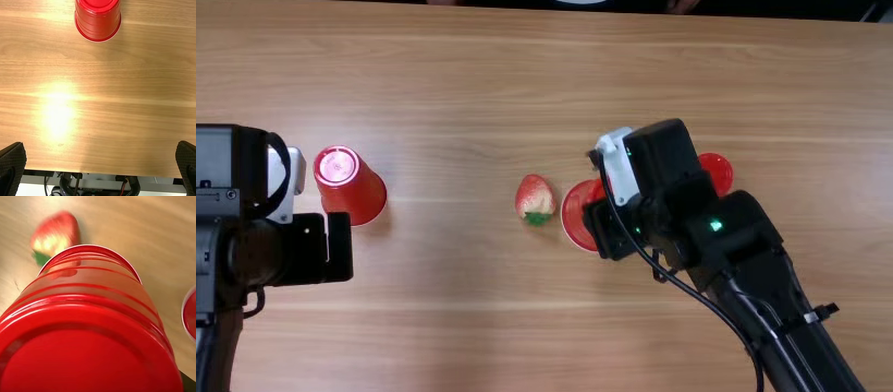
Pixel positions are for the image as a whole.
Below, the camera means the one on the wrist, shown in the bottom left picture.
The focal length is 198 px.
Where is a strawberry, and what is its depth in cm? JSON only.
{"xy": [56, 234], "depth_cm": 24.2}
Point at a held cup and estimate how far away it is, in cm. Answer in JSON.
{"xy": [80, 347], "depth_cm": 5.2}
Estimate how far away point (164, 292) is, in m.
0.276
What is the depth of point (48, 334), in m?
0.053
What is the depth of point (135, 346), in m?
0.051
